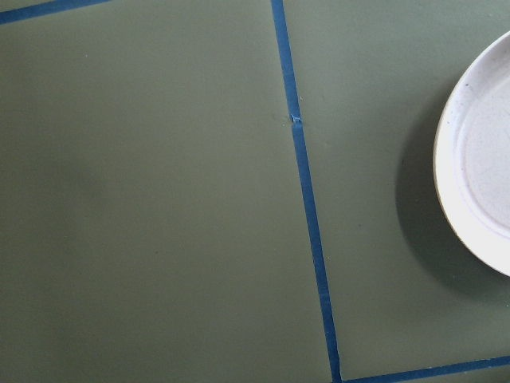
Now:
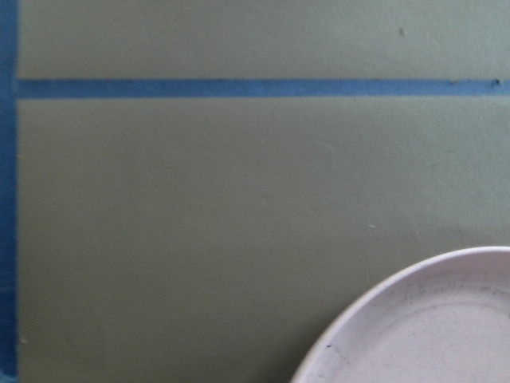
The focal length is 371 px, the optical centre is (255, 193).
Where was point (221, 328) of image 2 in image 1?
[401, 87]
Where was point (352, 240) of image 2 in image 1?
[477, 29]
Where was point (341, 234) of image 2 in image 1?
[470, 26]
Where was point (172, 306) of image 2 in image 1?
[374, 77]
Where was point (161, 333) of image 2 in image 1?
[369, 92]
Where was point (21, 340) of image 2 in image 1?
[301, 101]
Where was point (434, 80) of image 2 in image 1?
out of view
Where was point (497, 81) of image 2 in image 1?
out of view
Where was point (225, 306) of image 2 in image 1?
[402, 75]
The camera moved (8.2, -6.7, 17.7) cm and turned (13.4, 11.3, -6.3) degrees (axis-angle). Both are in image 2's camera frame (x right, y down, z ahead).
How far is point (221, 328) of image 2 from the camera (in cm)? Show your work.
In image 1: (401, 87)
Lens distortion: small
With the camera's turn undone = (401, 87) rotated by (-13.4, -11.3, 6.3) degrees = (323, 191)
Parallax in y = 191 - 328 = -137 px
Pixels from centre = 191 - 193 = -2 px
Depth = (focal length * move down - pixels from centre * move ahead) / parallax = (371 * (-6.7) - (-2) * 17.7) / (-137) = (-2485.7 - (-35.4)) / (-137) = -2450.3 / (-137) = 17.9 cm
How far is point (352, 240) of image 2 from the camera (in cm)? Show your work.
In image 1: (477, 29)
Lens distortion: small
With the camera's turn undone = (477, 29) rotated by (-13.4, -11.3, 6.3) degrees = (387, 152)
Parallax in y = 152 - 240 = -88 px
Pixels from centre = 152 - 193 = -41 px
Depth = (focal length * move down - pixels from centre * move ahead) / parallax = (371 * (-6.7) - (-41) * 17.7) / (-88) = (-2485.7 - (-725.7)) / (-88) = -1760 / (-88) = 20.0 cm
